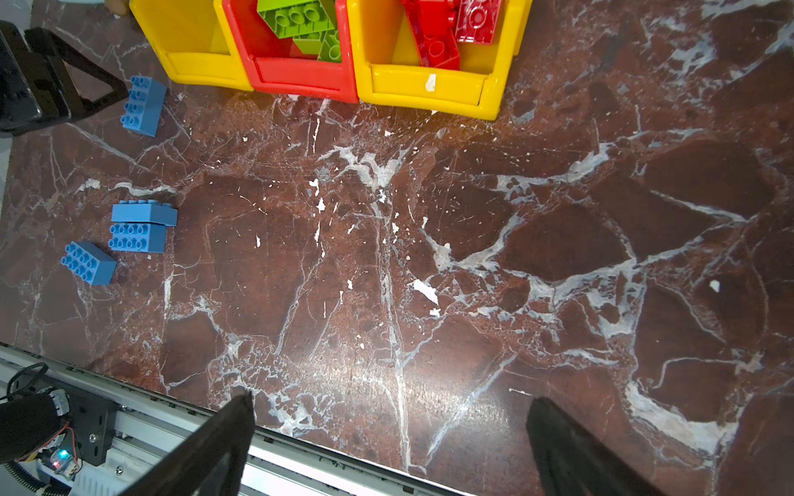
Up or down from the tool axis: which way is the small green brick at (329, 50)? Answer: In the gripper's own frame, pointing straight at the small green brick at (329, 50) requires the gripper to move up.
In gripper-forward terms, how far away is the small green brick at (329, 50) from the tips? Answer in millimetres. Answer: Approx. 266 millimetres.
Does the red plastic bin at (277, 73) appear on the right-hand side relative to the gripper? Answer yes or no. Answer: No
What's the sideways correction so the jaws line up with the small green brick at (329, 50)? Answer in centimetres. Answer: 5.2 centimetres left to line up with the small green brick at (329, 50).
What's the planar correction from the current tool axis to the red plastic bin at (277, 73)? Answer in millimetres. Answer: The in-plane displacement from the gripper axis to the red plastic bin at (277, 73) amounts to 100 millimetres left and 109 millimetres up.
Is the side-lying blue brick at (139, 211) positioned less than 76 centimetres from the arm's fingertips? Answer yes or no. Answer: Yes
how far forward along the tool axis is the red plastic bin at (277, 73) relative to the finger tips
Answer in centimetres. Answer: 24.7 centimetres forward.
